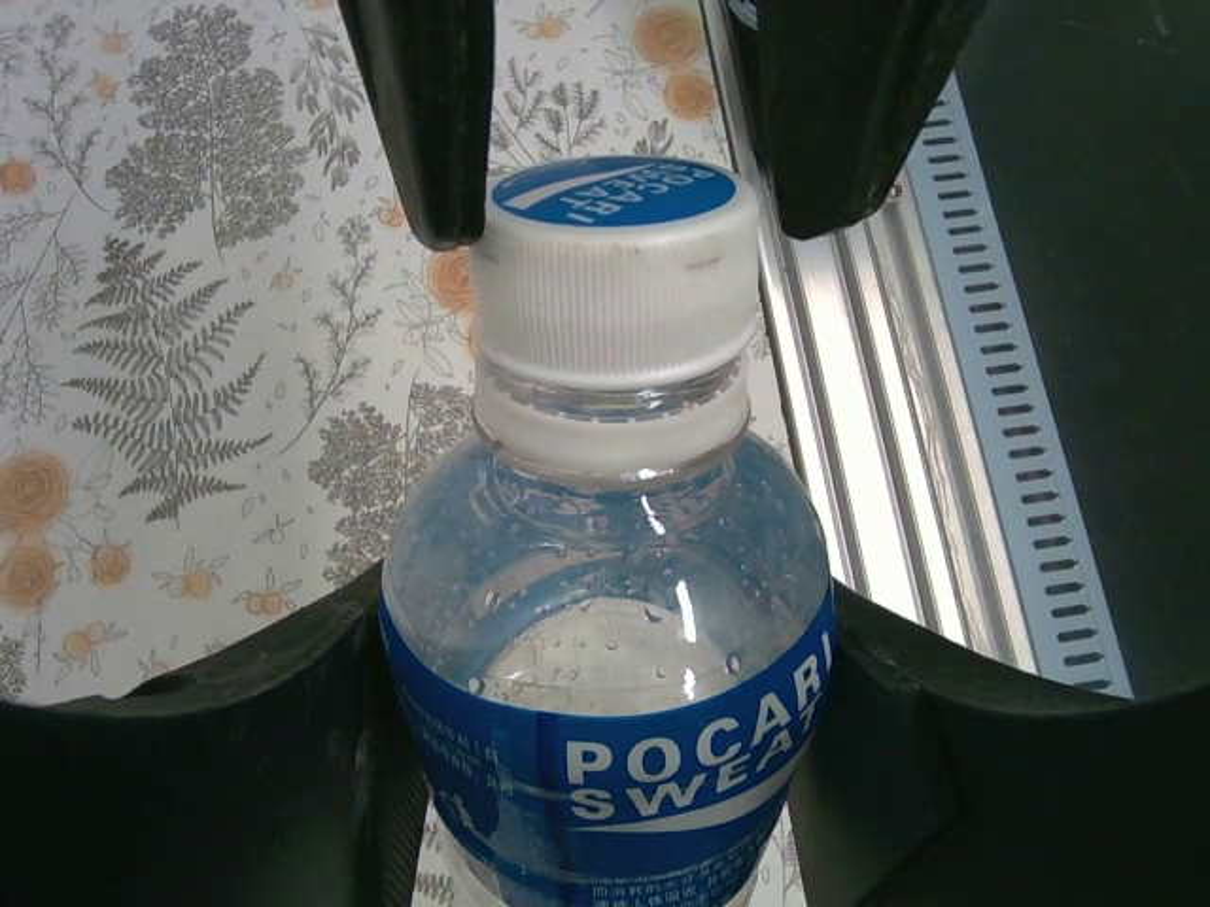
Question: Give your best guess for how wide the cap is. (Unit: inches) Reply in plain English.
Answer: To fit around the cap, the fingers should spread 1.1 in.

